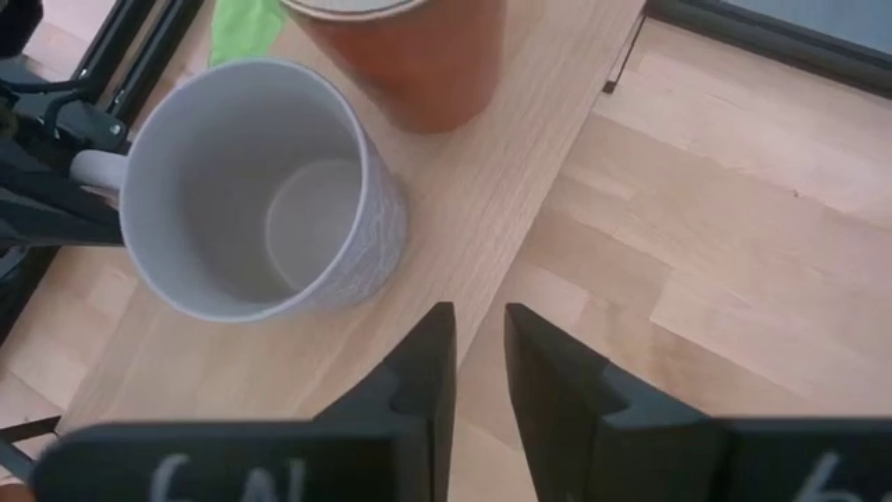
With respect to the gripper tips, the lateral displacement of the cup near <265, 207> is 110 mm to the left.
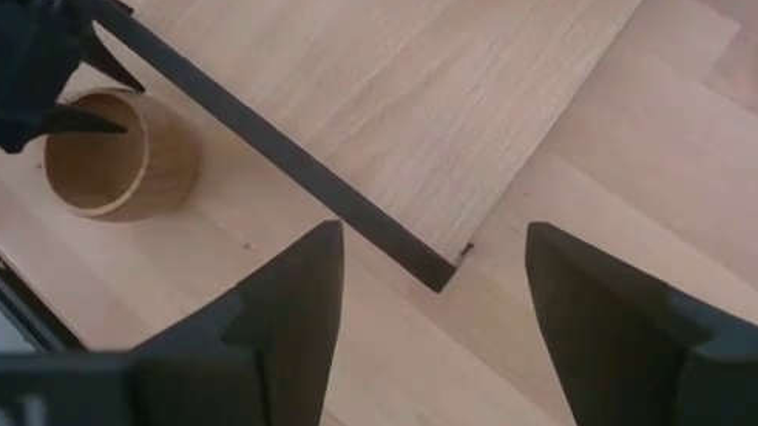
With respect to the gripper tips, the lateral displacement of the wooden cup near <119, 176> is 226 mm to the left.
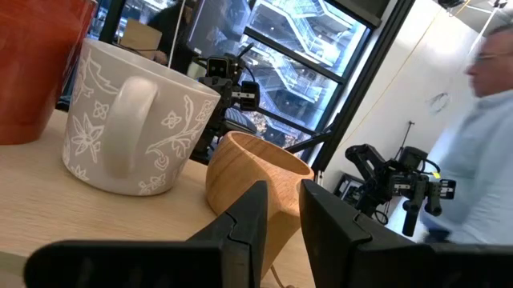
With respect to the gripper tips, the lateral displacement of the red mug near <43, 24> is 146 mm to the left.
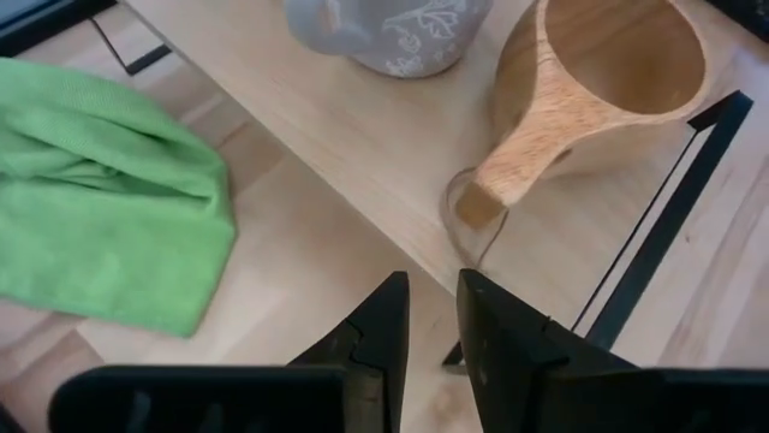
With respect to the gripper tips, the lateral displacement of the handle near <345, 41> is 31 mm to the left.
